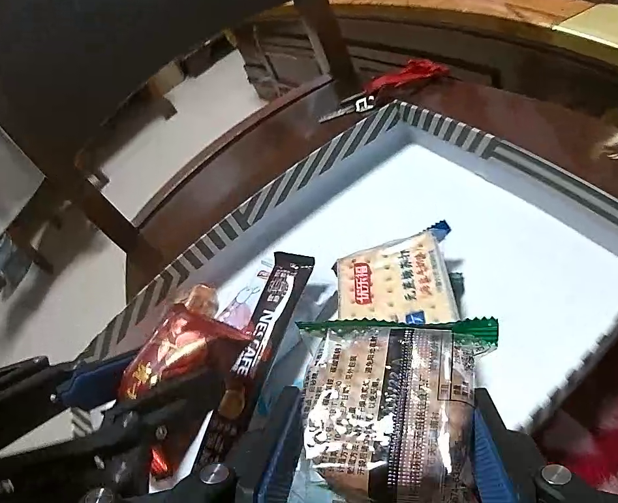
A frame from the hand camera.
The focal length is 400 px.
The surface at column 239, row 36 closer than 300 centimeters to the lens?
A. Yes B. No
A
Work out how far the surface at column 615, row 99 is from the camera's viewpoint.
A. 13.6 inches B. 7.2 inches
A
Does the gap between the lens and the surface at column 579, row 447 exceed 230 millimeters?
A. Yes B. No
B
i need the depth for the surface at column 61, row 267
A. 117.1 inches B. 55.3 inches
B
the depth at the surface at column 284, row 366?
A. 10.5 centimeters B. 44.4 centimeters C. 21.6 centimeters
C
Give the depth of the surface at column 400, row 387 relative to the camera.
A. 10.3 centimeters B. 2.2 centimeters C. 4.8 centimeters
A
